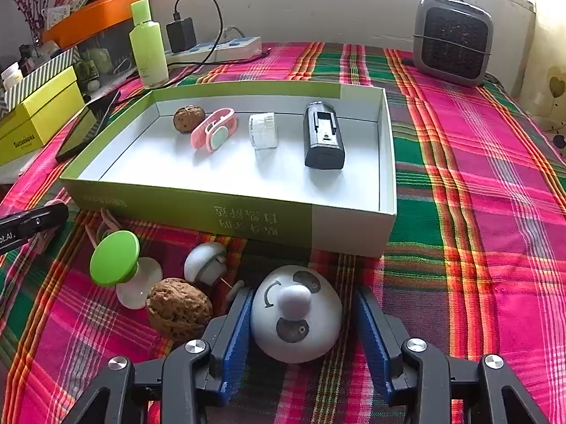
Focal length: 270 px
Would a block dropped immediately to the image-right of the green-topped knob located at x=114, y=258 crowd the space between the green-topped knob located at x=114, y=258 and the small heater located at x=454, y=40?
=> yes
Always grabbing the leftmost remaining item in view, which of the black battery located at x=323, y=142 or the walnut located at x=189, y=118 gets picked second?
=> the black battery
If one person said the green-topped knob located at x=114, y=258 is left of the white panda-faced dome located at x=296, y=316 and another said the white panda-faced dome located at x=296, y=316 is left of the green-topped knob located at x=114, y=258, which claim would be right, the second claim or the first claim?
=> the first claim
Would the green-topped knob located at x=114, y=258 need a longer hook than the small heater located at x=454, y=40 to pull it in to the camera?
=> no
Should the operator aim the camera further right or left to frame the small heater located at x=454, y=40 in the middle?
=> right
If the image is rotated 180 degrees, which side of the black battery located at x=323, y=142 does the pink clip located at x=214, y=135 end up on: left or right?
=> right
